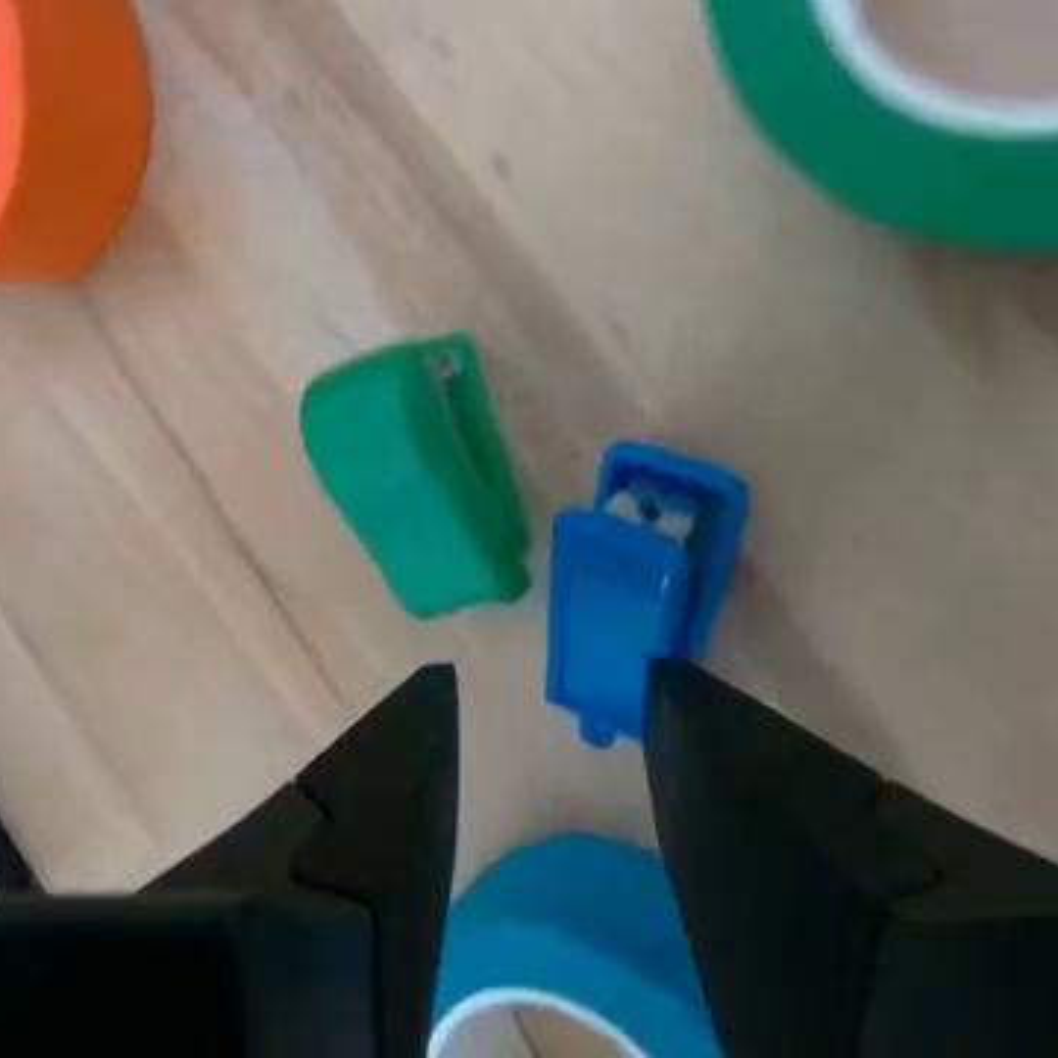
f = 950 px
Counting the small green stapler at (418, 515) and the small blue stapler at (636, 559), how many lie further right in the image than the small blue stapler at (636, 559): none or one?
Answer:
none
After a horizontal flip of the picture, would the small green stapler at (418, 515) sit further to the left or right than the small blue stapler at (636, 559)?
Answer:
right
